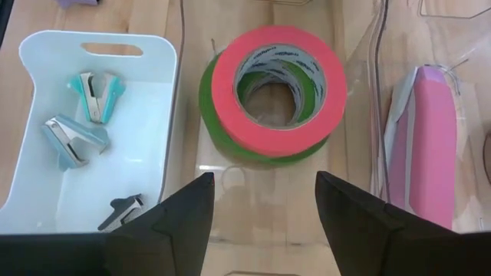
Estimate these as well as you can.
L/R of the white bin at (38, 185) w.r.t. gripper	left
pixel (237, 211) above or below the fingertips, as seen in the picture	below
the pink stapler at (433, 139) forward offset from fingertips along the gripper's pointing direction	0.112 m
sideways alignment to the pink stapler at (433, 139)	right by 0.160 m
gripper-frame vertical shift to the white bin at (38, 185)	down by 0.068 m
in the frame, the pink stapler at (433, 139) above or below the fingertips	above
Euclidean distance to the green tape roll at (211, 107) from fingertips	0.138 m
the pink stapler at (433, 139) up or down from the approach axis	down
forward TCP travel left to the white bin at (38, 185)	0.109 m
